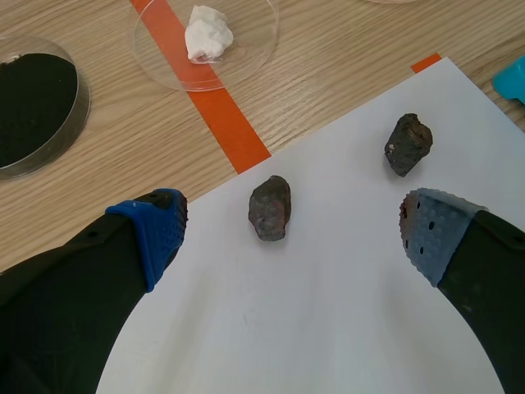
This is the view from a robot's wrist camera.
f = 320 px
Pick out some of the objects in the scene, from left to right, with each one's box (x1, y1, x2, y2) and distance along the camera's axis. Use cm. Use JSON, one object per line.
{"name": "clear petri dish", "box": [0, 36, 90, 181], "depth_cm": 20.2}
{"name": "black powder", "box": [0, 53, 77, 167], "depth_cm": 18.4}
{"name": "white paper sheet", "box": [98, 59, 525, 394], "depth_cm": 14.3}
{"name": "clear petri dish", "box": [129, 0, 279, 92], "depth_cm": 20.1}
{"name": "orange tape strip", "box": [130, 0, 271, 173], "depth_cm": 17.2}
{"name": "white crumpled tissue", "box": [185, 6, 233, 61], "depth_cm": 18.0}
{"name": "dark brown rock", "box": [249, 176, 291, 241], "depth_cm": 13.8}
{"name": "dark brown rock", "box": [385, 114, 433, 176], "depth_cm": 14.5}
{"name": "orange tape strip", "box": [411, 53, 442, 73], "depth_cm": 18.2}

